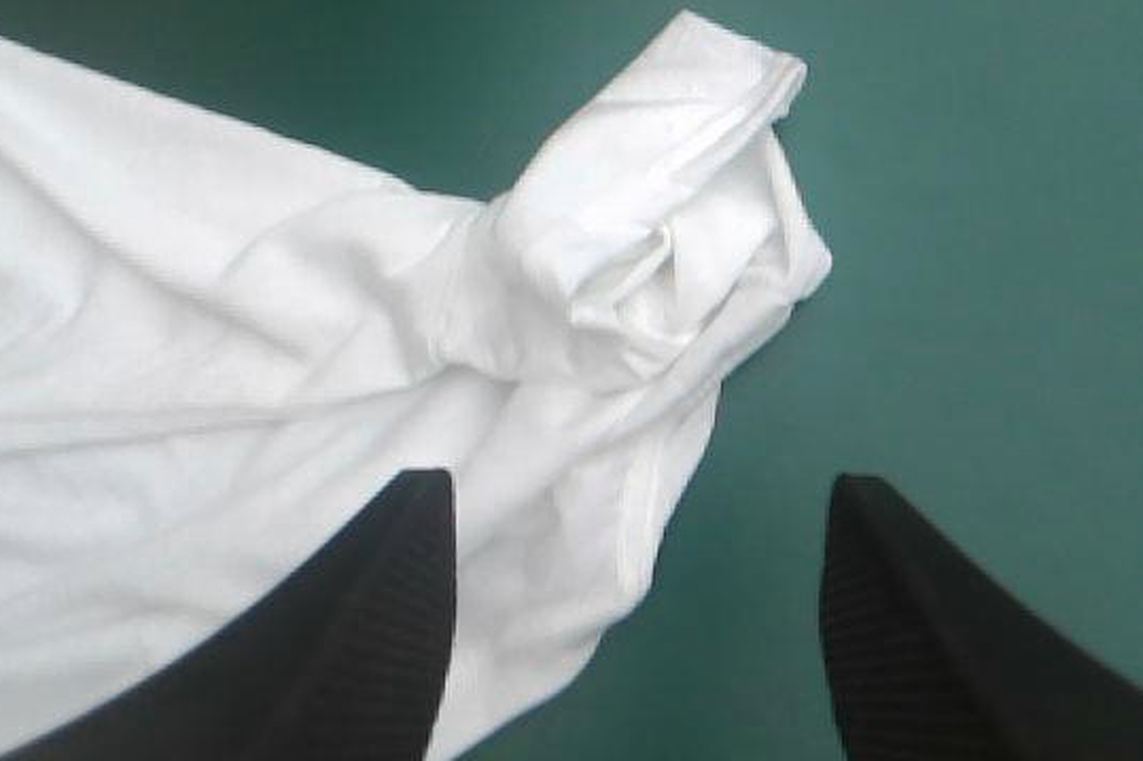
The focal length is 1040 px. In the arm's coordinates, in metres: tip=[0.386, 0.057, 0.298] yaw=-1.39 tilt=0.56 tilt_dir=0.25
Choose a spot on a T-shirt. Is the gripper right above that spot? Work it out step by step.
T-shirt: at (187, 363)
Going straight down, the gripper lands at: (655, 506)
Error right in the image ≈ -0.154 m
Error up in the image ≈ 0.043 m
Image right, in the arm's axes = (cos(yaw), sin(yaw)) = (cos(-1.39), sin(-1.39)) = (0.180, -0.984)
Image up, in the arm's axes = (-sin(yaw), cos(yaw)) = (0.984, 0.180)
Move = error right * image right + error up * image up = -0.154 * (0.180, -0.984) + 0.043 * (0.984, 0.180) = (0.015, 0.159) m
New position = tip + move = (0.386, 0.057) + (0.015, 0.159) = (0.401, 0.216) m
Length of the move = sqrt(0.015^2 + 0.159^2) = 0.160 m
Lined up (within 0.02 m)? 0.160 >= 0.02, so no
